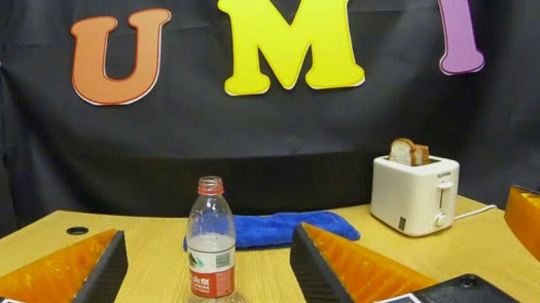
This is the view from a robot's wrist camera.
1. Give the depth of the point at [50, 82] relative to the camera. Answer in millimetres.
approximately 709 mm
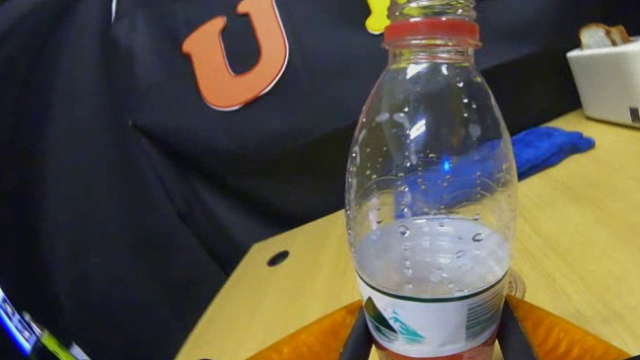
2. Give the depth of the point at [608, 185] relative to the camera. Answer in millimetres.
approximately 249 mm
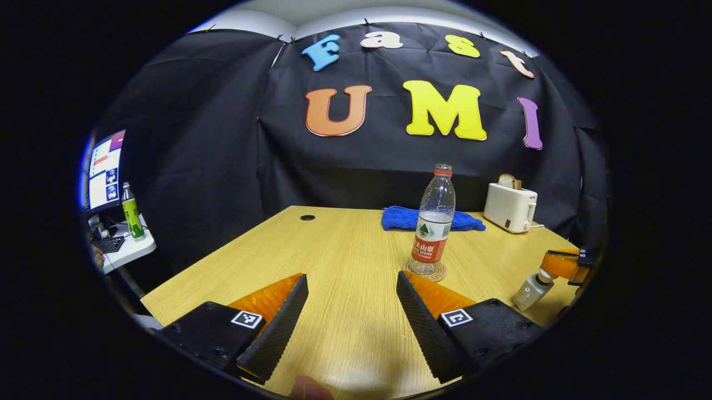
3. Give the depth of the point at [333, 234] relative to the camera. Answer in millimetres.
approximately 454 mm
